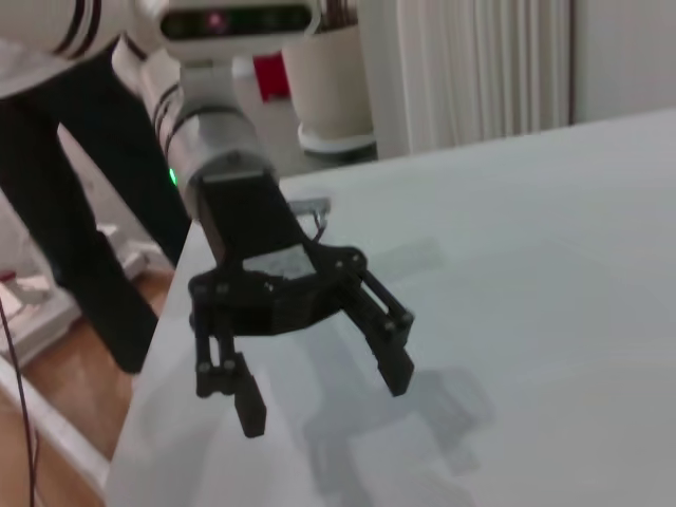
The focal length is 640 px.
closest between pixel [462, 42] and pixel [392, 363]	Pixel [392, 363]
farther one between pixel [372, 241] and pixel [202, 211]	Pixel [372, 241]
nearer to lens (pixel [342, 108] / pixel [113, 307])	Pixel [113, 307]
dist pixel [342, 108] to pixel [202, 211]	6.6 ft
